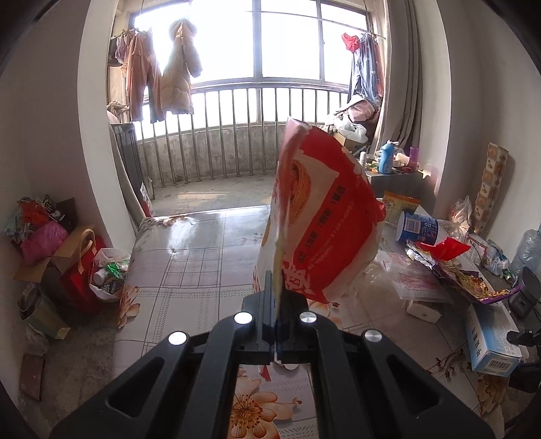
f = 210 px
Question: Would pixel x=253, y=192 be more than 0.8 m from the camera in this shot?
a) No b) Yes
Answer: b

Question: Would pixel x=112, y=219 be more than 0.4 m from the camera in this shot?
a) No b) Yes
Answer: b

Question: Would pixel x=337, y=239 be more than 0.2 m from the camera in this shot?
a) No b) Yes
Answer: a

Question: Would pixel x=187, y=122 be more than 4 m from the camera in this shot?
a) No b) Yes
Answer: a

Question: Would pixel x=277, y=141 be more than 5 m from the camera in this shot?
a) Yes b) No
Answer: b

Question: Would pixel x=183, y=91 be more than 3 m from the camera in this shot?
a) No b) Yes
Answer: a

